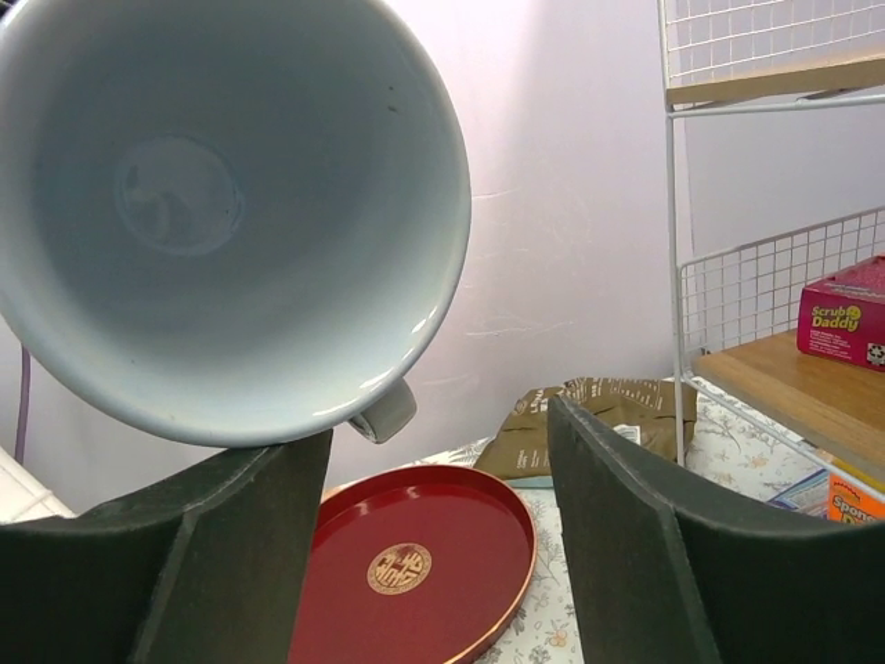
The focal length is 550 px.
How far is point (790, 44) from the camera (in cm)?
57.0
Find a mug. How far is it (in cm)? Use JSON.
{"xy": [235, 183], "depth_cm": 12.7}
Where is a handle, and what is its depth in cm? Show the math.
Position in the image: (382, 421)
Edge pixels: (363, 435), (412, 394)
Apparent size = √((412 − 363)² + (435 − 394)²) = 64 px
True size ≈ 1.5 cm
Distance from the camera = focal length × true size / apparent size = 550 × 1.5 / 64 = 12.9 cm
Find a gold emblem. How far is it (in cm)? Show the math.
Position in the image: (401, 567)
Edge pixels: (368, 569), (429, 569)
Apparent size = 429 − 368 = 61 px
True size ≈ 6.8 cm
Distance from the camera = focal length × true size / apparent size = 550 × 6.8 / 61 = 61.3 cm
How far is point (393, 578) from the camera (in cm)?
56.9
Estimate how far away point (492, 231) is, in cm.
74.3
